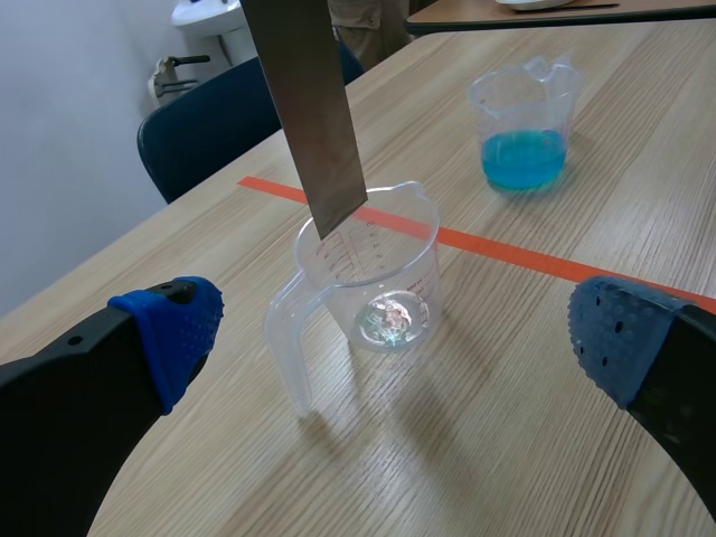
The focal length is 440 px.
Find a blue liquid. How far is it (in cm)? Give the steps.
Location: (520, 159)
Edge pixels: (482, 159), (565, 159)
Size in the image = 565 - 482 = 83 px
Actual size ≈ 7.3 cm
Depth = focal length · actual size / size in the image = 440 · 7.3 / 83 = 38.7 cm
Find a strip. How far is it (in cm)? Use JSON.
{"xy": [545, 263], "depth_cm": 33.5}
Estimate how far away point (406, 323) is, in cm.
28.9
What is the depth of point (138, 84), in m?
2.215
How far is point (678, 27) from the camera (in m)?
0.587
